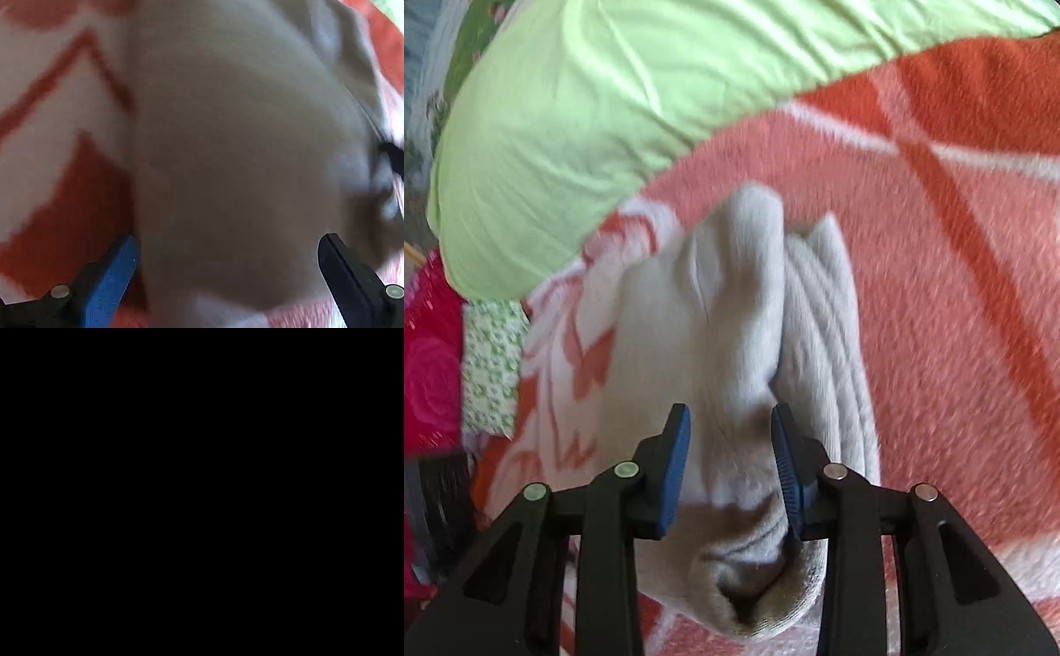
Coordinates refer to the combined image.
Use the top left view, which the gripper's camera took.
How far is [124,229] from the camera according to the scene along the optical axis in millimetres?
170

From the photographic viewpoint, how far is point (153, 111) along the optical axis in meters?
0.16

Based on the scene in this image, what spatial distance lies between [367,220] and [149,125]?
20.5cm

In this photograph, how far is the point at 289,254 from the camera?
0.522 feet

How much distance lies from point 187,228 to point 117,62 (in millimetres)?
124

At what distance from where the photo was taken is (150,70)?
16.0 centimetres

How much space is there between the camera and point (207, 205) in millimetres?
153

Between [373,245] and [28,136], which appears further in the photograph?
[373,245]

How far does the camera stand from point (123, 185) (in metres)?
0.18

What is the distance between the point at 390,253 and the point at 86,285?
0.26 m

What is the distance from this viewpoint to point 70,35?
0.16 metres

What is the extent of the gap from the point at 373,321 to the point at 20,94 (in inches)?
8.34

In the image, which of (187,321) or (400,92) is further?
(400,92)

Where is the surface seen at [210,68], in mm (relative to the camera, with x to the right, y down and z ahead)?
(5, -59, 161)

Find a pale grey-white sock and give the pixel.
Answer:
(234, 140)

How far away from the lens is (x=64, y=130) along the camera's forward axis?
0.16m

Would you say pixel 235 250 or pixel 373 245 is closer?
pixel 235 250

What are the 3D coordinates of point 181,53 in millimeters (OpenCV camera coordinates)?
(-14, -69, 160)
